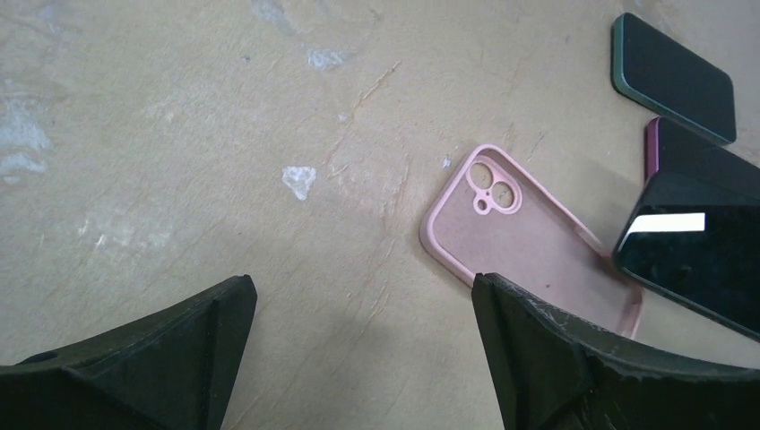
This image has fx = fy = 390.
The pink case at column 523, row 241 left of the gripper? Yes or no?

no

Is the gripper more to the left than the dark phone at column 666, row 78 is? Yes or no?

yes

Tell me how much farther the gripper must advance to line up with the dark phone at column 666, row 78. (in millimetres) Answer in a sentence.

In the pointing direction, the distance still to close between the jaws and the dark phone at column 666, row 78 is 208 millimetres.

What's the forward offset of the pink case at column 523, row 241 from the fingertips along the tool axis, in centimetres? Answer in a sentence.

The forward offset of the pink case at column 523, row 241 from the gripper's fingertips along the gripper's pointing direction is 6.2 centimetres.

